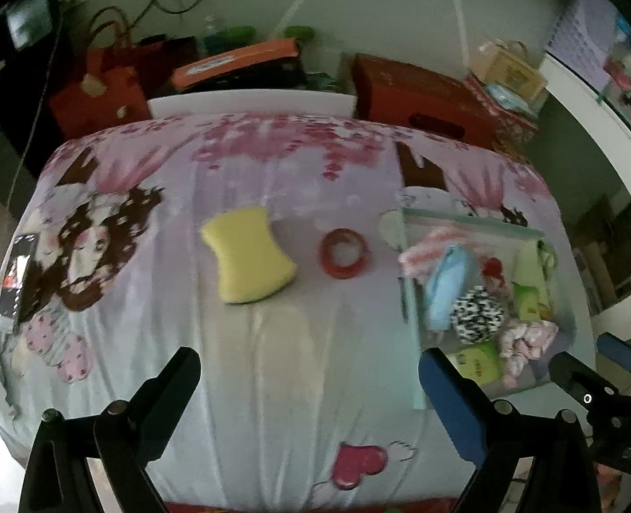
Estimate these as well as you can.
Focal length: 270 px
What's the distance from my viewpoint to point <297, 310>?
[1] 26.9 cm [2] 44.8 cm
1
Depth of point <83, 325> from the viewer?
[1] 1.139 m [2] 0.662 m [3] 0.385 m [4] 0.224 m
4
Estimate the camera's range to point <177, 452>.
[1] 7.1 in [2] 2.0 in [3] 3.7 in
1
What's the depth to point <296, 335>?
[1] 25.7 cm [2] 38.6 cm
1
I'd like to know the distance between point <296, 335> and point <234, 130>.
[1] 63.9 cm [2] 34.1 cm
2
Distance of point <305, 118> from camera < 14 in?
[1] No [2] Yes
1
